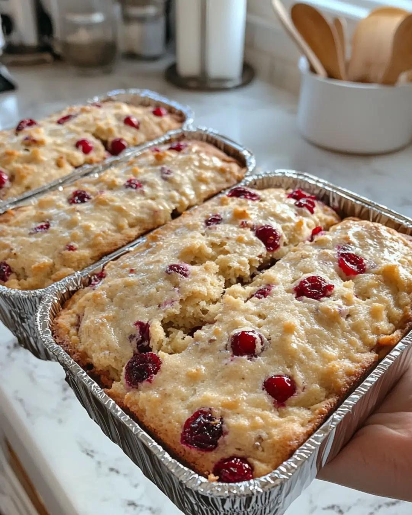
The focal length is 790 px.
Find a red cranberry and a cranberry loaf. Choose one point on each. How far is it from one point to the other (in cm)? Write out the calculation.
Red cranberry: at (202, 430), depth ~ 34.3 cm
Cranberry loaf: at (213, 328), depth ~ 37.9 cm
Gap in the image plane ~ 4.2 cm
Depth gap = 37.9 - 34.3 = 3.6 cm
Total distance = sqrt(gap in the image plane**2 + depth gap**2) = sqrt(4.2**2 + 3.6**2) = 5.5 cm
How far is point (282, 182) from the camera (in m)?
0.475
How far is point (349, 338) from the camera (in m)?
0.373
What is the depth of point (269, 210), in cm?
44.1
